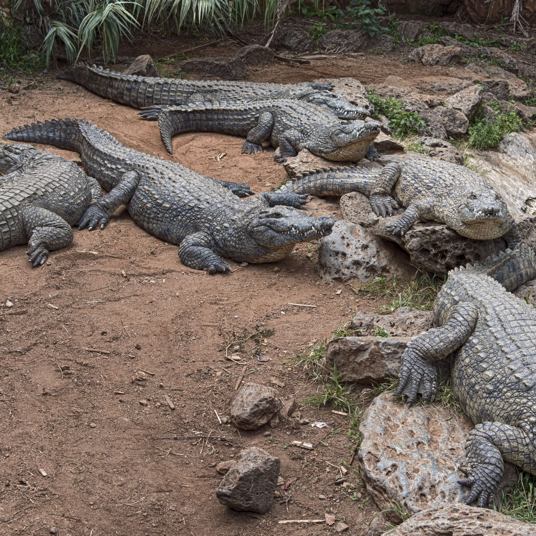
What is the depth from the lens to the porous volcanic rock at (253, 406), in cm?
377.0
